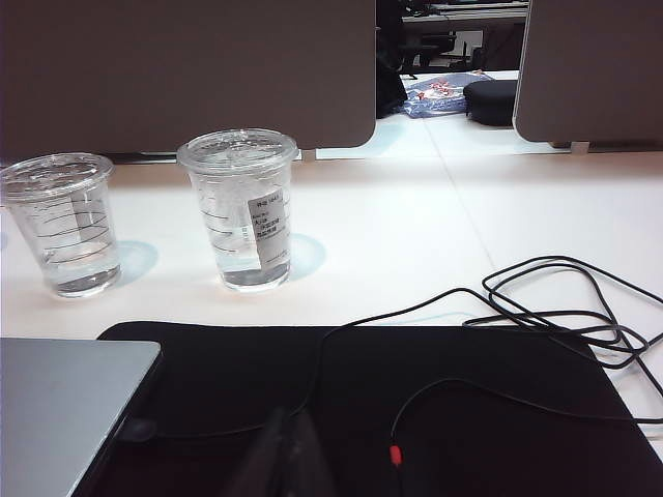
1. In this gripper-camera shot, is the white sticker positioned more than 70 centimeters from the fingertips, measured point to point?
no
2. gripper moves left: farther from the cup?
no
